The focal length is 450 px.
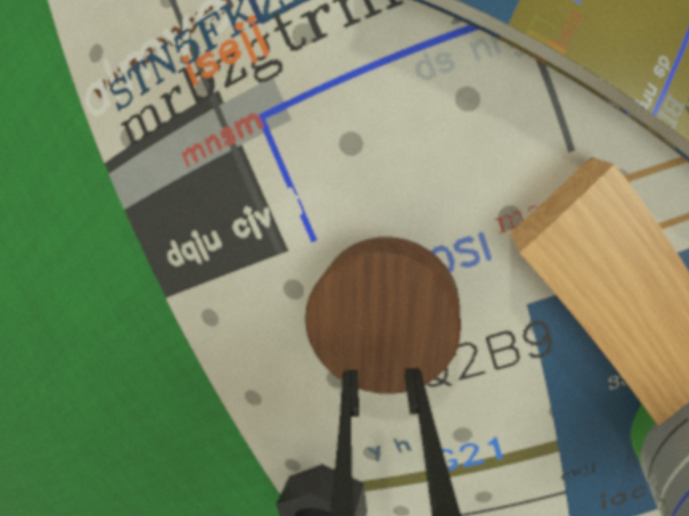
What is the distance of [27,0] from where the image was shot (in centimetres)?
15.8

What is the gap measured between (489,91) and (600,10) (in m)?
0.046

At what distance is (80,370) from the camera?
0.220 m

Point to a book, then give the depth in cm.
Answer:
[648,26], 9.4 cm

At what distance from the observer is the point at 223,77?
0.150m

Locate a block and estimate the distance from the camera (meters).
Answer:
(626, 287), 0.120 meters

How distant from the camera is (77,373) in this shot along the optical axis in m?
0.222

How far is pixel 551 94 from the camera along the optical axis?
129 mm

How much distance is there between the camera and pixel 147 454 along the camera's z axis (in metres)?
0.230

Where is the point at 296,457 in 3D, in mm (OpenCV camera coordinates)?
(-23, 96, 199)

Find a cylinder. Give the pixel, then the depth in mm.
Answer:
(384, 314), 142 mm

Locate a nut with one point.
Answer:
(315, 494)

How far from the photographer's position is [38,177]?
0.610 ft

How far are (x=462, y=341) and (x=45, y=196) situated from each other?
0.677 ft

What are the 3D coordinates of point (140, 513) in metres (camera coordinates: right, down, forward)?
(-0.144, 0.180, 0.257)

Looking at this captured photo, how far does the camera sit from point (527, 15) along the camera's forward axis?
4.03 inches
